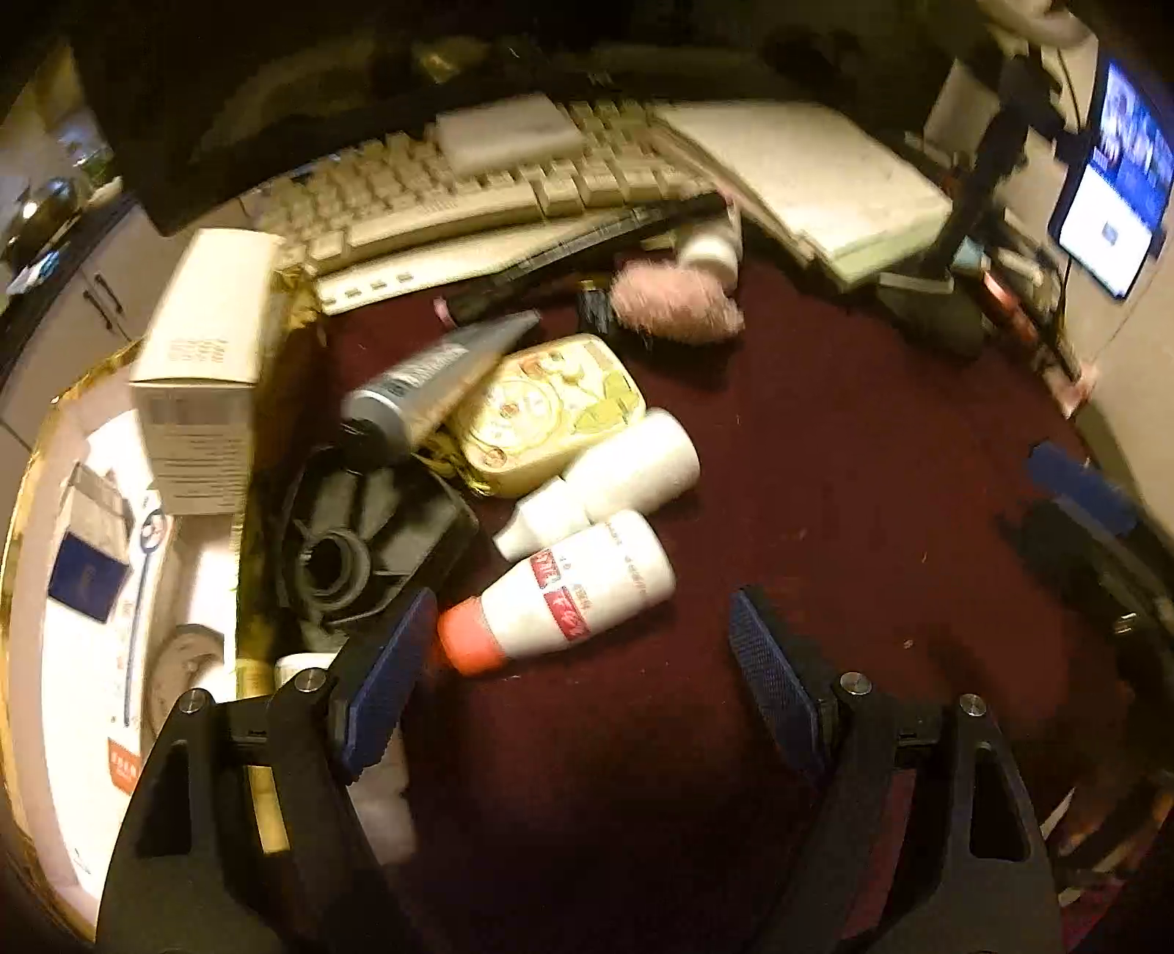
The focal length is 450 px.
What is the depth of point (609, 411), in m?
0.146
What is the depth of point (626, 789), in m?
0.105
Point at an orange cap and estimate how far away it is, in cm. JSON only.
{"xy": [471, 638], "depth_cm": 10.8}
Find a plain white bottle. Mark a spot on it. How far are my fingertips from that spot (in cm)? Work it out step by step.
Where the fingertips would meet: at (581, 597), depth ≈ 13.1 cm
Plain white bottle: at (624, 469), depth ≈ 12.9 cm
Forward = object depth - fingertip depth = 12.9 - 13.1 = -0.2 cm
Right of the fingertips ≈ 1.2 cm
Down from the fingertips ≈ -3.8 cm
Distance = sqrt(forward^2 + right^2 + down^2) = sqrt((-0.2)^2 + 1.2^2 + (-3.8)^2) = 4.0 cm
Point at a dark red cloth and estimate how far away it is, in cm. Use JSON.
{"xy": [844, 439], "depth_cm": 16.1}
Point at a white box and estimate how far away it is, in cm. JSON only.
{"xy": [206, 366], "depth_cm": 9.3}
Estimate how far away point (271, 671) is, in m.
0.096
